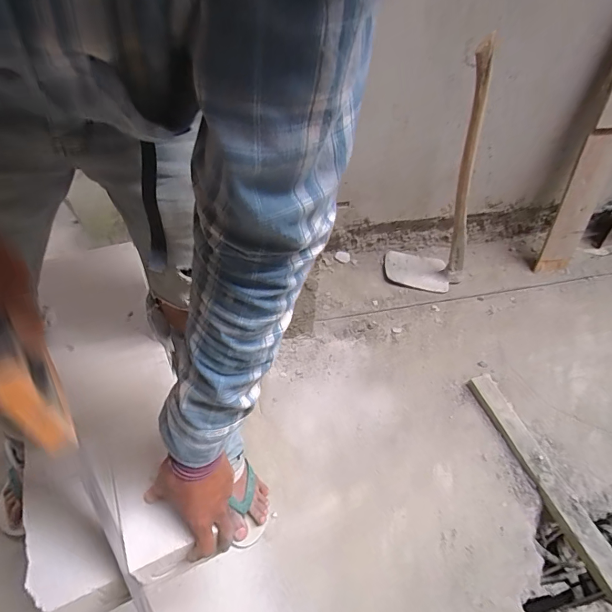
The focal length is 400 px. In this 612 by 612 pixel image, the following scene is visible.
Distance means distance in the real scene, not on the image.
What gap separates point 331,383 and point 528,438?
19.96 inches

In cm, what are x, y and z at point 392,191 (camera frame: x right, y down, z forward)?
(28.9, -38.4, 133.6)

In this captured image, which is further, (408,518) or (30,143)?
(408,518)

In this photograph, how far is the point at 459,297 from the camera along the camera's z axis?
1.415 metres

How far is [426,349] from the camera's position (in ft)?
3.973

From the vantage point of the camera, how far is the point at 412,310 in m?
1.318

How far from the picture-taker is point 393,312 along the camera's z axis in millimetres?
1310

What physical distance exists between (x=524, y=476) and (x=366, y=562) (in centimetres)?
42.8

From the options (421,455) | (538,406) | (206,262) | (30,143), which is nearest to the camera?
(206,262)

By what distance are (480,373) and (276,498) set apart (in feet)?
2.157

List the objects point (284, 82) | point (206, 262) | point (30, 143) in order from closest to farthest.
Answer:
point (284, 82), point (206, 262), point (30, 143)

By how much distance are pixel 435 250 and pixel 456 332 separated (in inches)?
14.93

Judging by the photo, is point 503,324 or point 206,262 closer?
point 206,262

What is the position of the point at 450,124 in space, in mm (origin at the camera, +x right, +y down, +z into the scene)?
(398, -502, 1104)

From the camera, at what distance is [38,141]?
1.389ft

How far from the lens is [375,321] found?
1266 millimetres

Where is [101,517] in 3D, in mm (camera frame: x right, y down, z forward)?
(-240, 248, 470)

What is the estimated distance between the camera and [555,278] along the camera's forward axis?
4.869 ft

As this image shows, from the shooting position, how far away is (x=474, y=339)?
1.273 m

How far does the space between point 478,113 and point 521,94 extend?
0.242m

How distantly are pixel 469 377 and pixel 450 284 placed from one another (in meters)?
0.405

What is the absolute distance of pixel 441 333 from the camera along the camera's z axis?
1.272 meters

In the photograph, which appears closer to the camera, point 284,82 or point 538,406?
point 284,82
